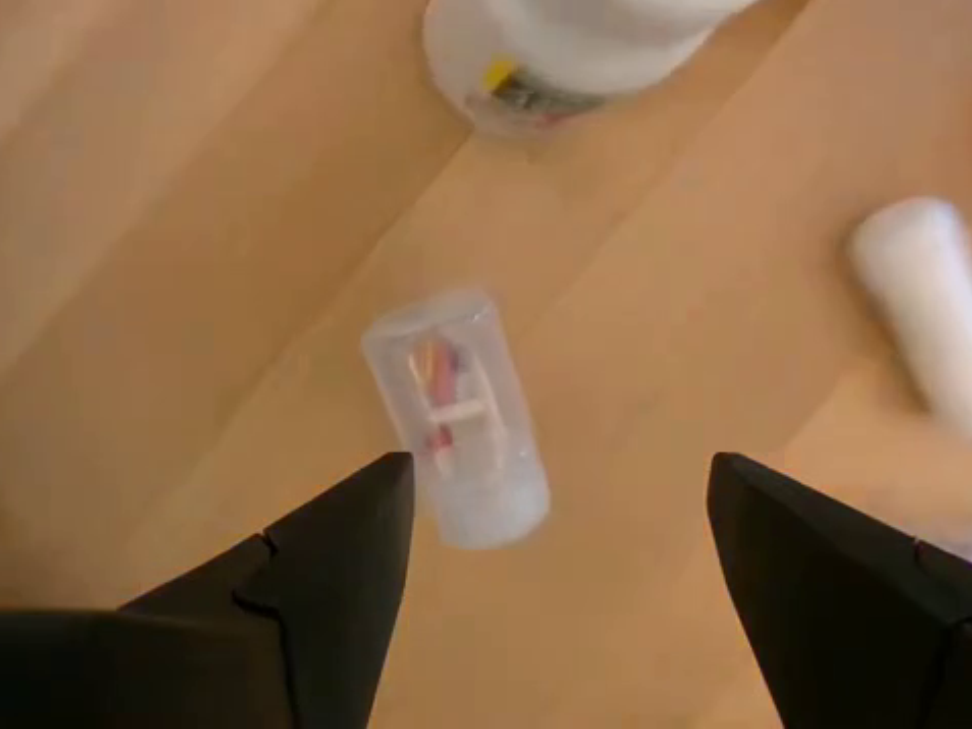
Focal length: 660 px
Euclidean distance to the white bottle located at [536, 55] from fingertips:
0.073 meters
